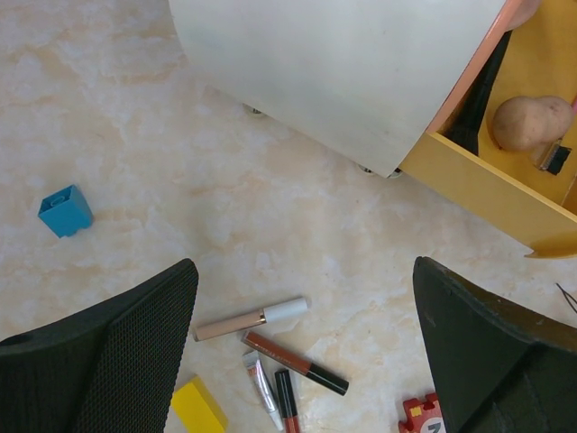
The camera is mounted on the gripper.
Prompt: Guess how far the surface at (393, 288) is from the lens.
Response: 367 millimeters.

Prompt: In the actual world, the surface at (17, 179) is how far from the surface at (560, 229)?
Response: 455 millimeters.

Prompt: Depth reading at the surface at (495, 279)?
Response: 368 millimeters.

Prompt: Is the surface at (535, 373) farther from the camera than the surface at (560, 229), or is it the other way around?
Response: The surface at (560, 229).

